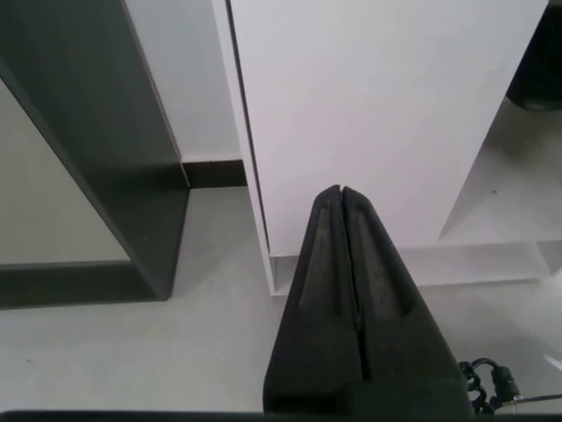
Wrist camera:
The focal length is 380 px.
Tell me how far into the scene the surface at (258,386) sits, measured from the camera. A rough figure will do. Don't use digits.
fifty-five centimetres
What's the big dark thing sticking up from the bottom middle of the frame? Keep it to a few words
the black gripper fingers
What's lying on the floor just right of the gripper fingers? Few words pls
a black cable
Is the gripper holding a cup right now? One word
No
